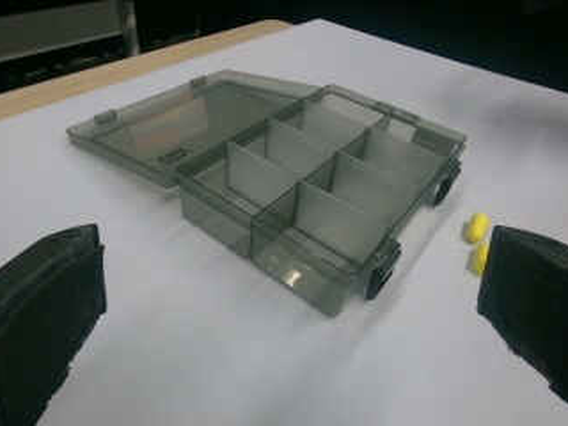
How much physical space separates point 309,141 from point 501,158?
0.704 ft

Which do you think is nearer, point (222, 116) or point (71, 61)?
point (222, 116)

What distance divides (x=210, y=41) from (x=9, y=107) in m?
0.289

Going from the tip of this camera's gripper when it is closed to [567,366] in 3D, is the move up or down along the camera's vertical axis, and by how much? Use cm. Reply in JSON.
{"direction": "down", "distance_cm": 2.0}

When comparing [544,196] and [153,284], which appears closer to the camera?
[153,284]

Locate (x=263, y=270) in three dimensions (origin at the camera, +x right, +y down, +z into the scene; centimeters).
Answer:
(-1.3, 3.6, 24.3)

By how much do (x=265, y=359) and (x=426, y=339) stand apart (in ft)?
0.310

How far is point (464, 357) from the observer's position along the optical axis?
0.727 feet

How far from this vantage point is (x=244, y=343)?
0.682 ft

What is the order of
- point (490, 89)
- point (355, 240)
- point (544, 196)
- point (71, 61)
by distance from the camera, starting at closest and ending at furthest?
point (355, 240) → point (544, 196) → point (490, 89) → point (71, 61)

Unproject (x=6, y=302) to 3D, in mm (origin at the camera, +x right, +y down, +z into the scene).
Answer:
(-41, 13, 54)

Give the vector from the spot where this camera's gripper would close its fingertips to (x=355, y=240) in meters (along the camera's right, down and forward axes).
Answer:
(0.043, 0.010, 0.133)

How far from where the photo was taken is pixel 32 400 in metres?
0.060

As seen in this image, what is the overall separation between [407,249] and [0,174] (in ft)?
1.013

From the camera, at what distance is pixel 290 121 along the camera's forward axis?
34.2 cm

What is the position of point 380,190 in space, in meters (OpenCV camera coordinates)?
(0.067, -0.016, 0.276)

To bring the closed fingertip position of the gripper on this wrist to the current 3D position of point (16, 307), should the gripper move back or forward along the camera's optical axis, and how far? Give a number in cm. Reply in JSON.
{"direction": "back", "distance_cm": 5.9}

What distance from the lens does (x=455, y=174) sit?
300 millimetres

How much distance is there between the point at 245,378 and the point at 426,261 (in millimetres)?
149

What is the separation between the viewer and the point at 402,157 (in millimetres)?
307

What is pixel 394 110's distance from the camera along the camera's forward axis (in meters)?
0.356

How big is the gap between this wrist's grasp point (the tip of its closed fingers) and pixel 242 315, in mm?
121

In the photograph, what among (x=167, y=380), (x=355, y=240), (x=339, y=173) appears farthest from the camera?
(x=339, y=173)

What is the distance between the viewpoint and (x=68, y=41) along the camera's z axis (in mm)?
1512

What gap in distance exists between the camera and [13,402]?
55mm

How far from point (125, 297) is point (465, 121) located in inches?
15.64

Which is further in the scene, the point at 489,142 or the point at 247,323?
the point at 489,142
